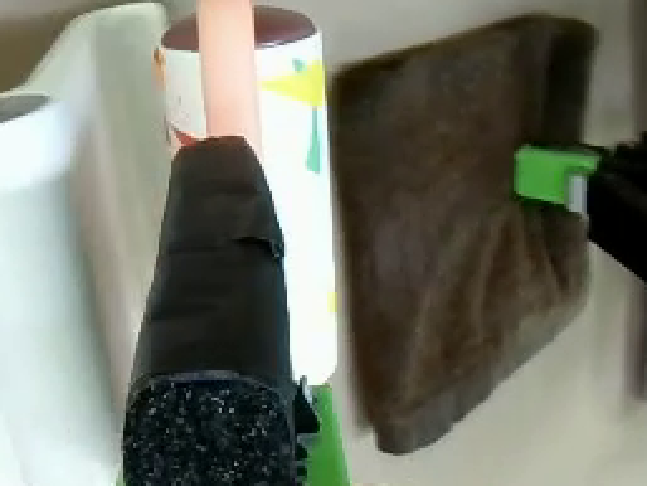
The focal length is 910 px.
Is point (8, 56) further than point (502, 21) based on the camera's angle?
No

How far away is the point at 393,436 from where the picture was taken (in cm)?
37.4

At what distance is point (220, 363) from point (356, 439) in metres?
0.29

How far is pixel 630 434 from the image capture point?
0.58 metres

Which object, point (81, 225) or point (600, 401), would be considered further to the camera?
point (600, 401)

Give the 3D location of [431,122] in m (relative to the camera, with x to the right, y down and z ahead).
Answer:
(0.043, -0.046, 0.349)

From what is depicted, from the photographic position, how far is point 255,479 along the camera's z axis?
0.10 metres

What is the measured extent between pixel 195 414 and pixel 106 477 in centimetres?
9.6

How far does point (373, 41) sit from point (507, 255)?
0.12 metres

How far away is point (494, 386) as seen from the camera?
41.1 cm

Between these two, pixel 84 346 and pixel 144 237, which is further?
pixel 144 237

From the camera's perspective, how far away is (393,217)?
1.132 feet

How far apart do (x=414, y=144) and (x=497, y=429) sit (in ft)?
0.60

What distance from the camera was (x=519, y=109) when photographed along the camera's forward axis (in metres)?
0.39

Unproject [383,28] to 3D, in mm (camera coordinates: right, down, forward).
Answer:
(24, -80, 334)

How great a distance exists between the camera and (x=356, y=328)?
359mm

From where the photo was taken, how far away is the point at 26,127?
0.15 metres

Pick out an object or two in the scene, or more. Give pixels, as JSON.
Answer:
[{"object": "roll", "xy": [290, 144]}]
